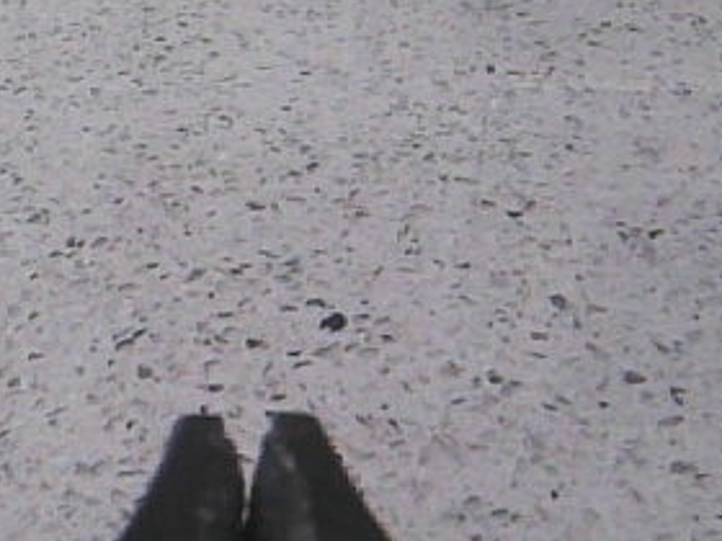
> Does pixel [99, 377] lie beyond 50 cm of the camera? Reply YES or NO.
NO
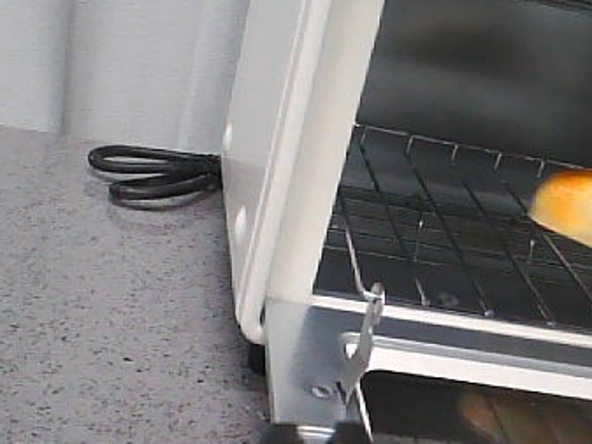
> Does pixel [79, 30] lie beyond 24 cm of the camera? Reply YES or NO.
YES
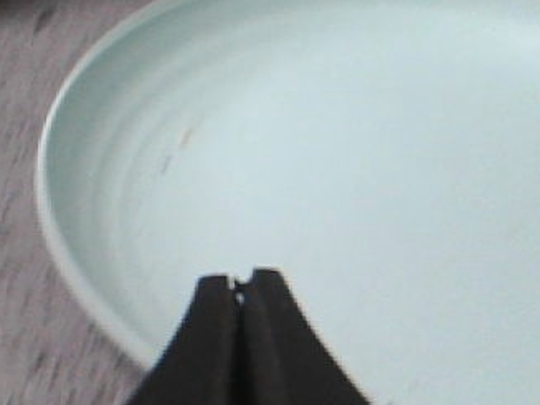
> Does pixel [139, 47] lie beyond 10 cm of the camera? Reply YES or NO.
YES
